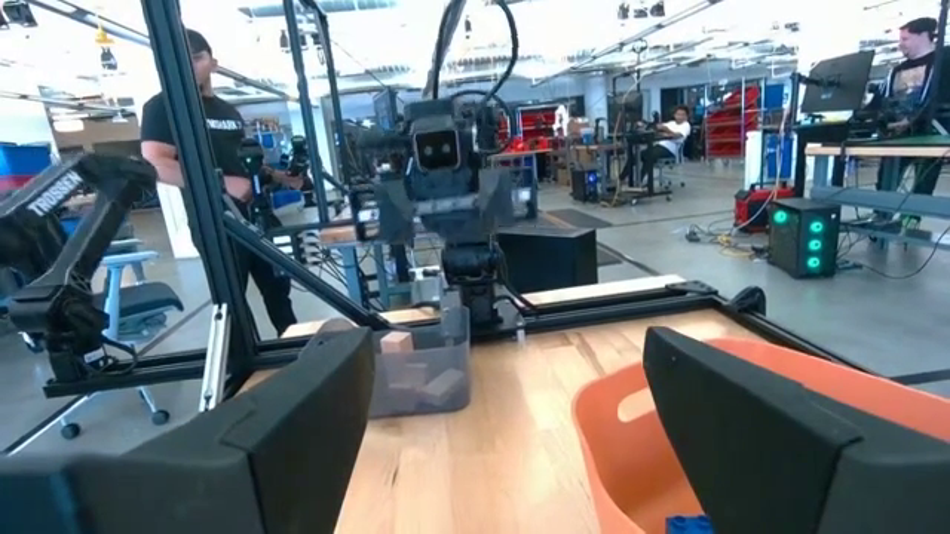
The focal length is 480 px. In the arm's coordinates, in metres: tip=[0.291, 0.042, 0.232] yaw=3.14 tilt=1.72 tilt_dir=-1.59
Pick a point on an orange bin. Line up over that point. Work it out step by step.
Orange bin: at (641, 491)
Where the gripper would land: below the picture
Error right in the picture ~ 0.090 m
Error up in the picture ~ 0.211 m
Picture right, in the arm's axes = (cos(yaw), sin(yaw)) = (cos(3.14), sin(3.14)) = (-1.000, 0.002)
Picture up, in the arm's axes = (-sin(yaw), cos(yaw)) = (-0.002, -1.000)
Move = error right * picture right + error up * picture up = 0.090 * (-1.000, 0.002) + 0.211 * (-0.002, -1.000) = (-0.090, -0.211) m
Target = tip + move = (0.291, 0.042) + (-0.090, -0.211) = (0.201, -0.169) m
Distance to move = sqrt((-0.090)**2 + (-0.211)**2) = 0.229 m
Lined up already (within 0.02 m)? 0.229 >= 0.02, so no
